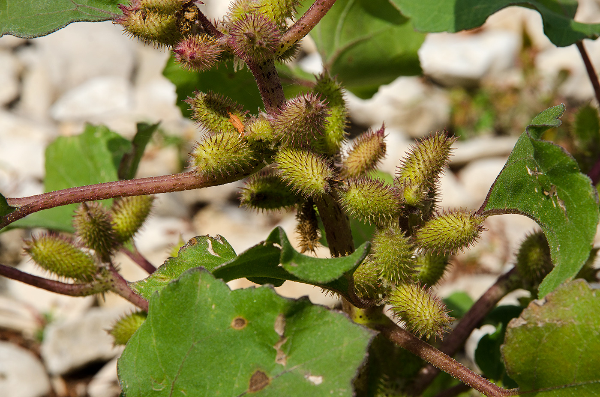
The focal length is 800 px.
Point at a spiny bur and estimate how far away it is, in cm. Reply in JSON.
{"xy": [334, 115], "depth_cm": 21.9}
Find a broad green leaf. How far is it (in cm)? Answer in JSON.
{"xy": [77, 171], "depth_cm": 31.1}
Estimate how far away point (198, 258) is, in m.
0.205
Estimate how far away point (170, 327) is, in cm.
19.3
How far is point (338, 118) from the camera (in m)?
0.220
